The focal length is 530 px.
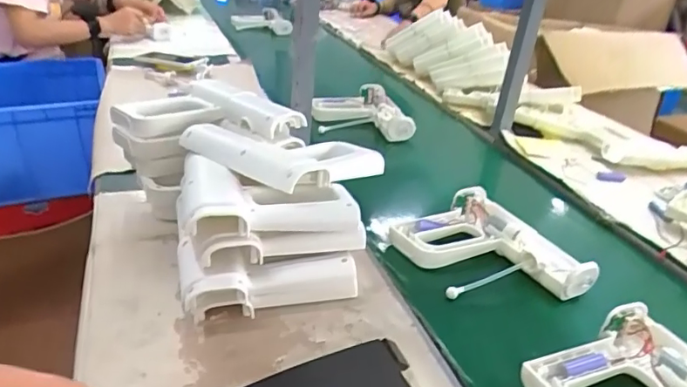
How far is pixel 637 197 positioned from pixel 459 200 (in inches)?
13.20

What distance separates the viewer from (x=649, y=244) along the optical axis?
76.4 centimetres

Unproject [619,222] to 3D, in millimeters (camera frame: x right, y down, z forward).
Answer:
(426, 45, 822)

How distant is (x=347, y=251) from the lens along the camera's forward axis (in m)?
0.584

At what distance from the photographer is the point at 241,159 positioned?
24.46 inches

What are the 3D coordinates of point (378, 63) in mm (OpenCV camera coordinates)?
(103, -380, 1550)

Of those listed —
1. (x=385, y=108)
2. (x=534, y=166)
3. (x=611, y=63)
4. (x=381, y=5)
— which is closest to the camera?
(x=534, y=166)

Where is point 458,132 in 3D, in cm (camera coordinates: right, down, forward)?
(25.9, -13.9, 120.4)

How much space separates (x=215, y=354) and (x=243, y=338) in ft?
0.108

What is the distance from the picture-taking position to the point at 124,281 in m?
0.603

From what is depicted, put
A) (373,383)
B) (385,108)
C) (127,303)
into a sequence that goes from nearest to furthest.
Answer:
(373,383) → (127,303) → (385,108)

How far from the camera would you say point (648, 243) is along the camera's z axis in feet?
2.516

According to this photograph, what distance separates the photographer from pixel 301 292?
577mm

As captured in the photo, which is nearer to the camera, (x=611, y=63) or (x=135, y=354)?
(x=135, y=354)

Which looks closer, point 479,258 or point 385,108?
point 479,258

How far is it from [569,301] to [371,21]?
5.550 ft

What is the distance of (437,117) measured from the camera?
1222mm

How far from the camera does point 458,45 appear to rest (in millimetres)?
1399

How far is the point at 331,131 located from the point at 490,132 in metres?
0.334

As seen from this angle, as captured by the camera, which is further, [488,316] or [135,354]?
[488,316]

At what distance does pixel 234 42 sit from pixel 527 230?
62.49 inches

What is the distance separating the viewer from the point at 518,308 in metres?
0.644

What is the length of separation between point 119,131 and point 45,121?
64.5cm
